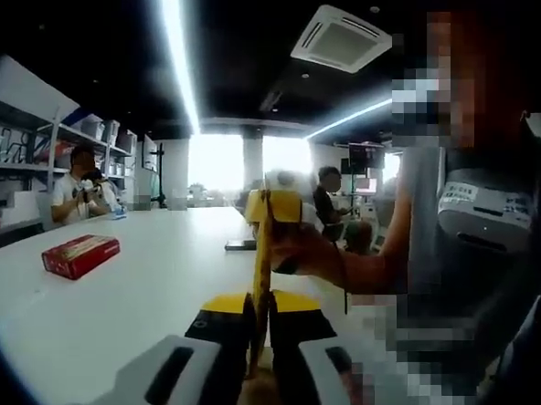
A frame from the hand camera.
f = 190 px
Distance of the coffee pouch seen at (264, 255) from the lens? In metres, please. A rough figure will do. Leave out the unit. 0.1
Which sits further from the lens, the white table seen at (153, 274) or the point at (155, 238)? point at (155, 238)
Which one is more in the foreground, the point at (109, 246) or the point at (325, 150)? point at (109, 246)
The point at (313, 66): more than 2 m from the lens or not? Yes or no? yes
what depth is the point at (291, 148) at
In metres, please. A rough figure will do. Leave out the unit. 5.4
